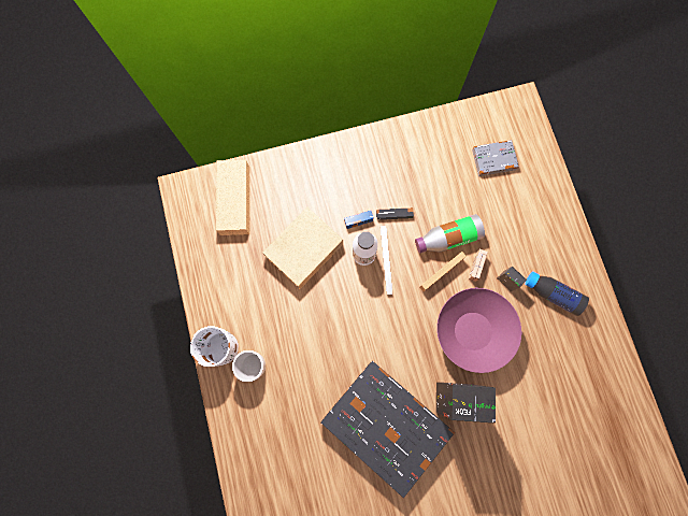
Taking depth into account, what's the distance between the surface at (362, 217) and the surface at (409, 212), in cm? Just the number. 9.4
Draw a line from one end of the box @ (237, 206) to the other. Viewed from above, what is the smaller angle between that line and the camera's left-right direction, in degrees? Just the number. 88
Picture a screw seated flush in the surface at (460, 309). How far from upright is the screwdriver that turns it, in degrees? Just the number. 43
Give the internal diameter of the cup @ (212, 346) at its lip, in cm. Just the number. 6.5
